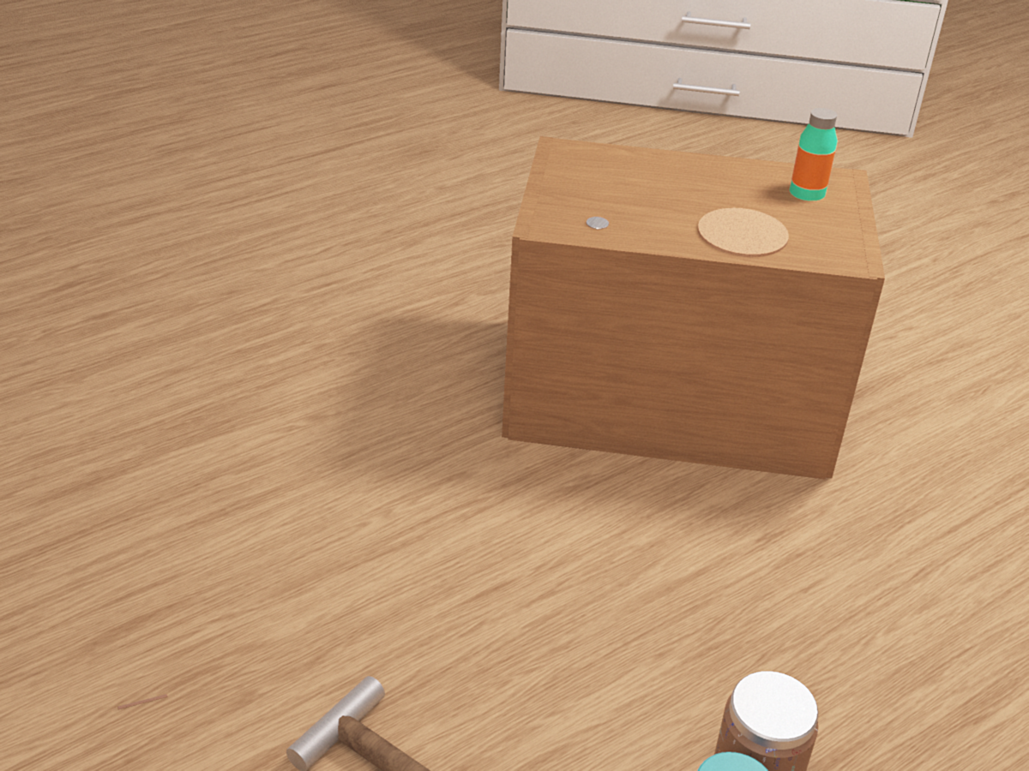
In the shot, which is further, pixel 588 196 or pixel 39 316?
pixel 39 316

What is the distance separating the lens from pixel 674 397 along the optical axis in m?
1.523

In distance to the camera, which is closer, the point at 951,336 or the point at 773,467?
the point at 773,467

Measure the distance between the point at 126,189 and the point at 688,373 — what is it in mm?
1038

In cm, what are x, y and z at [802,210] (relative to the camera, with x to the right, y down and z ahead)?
(33.9, -20.7, 150.4)

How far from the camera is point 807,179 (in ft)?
4.946

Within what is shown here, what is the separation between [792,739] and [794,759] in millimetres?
25

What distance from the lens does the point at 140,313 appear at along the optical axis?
178.0 cm

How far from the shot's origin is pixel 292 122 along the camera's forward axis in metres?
2.266

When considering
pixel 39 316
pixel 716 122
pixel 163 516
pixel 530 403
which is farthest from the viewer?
pixel 716 122

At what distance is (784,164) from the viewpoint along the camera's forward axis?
1.596 meters

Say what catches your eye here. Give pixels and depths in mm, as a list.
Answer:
- hammer (352,733): 1208 mm
- coin (597,223): 1454 mm

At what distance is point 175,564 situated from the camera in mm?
1403

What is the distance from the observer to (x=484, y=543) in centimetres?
145.1

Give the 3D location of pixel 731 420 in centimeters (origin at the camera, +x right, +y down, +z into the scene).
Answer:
(26.0, 4.2, 153.2)

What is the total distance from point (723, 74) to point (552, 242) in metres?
1.035

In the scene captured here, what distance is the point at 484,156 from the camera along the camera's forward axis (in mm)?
2199

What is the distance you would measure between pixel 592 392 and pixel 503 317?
1.036 feet
